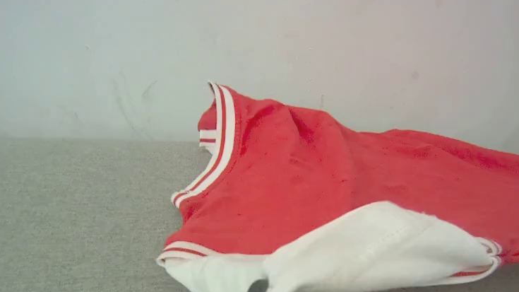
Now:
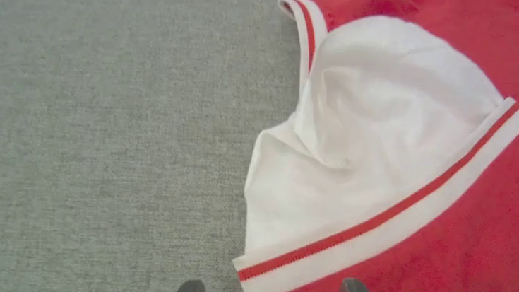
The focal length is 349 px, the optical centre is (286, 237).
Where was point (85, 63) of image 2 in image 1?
out of view
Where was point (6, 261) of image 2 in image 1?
out of view
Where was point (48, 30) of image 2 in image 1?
out of view
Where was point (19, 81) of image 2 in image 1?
out of view
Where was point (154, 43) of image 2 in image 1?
out of view
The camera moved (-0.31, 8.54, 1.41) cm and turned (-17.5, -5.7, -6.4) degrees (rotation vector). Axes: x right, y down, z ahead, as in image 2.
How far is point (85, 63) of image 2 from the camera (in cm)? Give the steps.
Same point in image 1: out of view, so can't triangulate
Estimated depth ≈ 17.0 cm
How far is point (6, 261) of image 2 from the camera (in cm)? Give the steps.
Same point in image 1: out of view, so can't triangulate
Estimated depth ≈ 12.9 cm
